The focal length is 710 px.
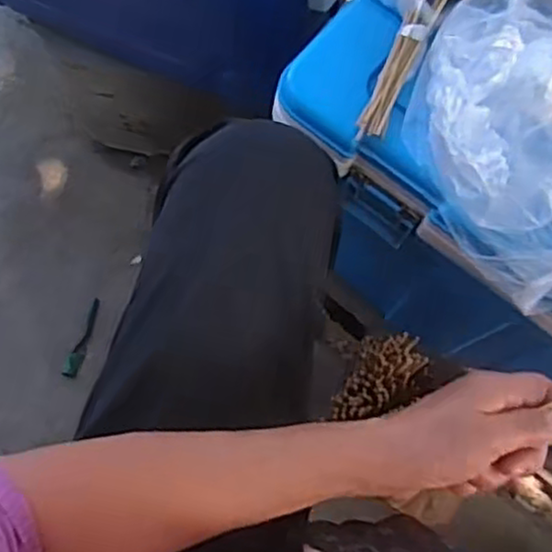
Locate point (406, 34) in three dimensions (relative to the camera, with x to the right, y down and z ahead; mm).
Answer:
(102, -192, 550)

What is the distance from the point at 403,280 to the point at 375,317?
62 mm

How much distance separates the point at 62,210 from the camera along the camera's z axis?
1.08 meters

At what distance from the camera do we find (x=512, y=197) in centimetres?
52.1

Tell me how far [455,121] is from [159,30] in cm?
48.1

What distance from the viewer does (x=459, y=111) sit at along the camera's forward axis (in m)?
0.48

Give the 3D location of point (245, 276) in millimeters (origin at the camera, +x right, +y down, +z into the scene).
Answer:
(-20, -2, 470)

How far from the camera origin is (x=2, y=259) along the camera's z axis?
1.04 meters

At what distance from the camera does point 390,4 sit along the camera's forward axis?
1.901 ft

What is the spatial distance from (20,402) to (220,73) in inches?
20.31

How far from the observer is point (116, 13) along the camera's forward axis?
0.84m

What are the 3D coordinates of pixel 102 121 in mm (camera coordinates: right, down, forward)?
(-278, -249, 1109)

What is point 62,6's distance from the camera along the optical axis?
2.810 ft

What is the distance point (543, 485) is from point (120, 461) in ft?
2.19

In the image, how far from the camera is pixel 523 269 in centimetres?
51.9

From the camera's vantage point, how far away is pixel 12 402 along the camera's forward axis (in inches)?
38.17
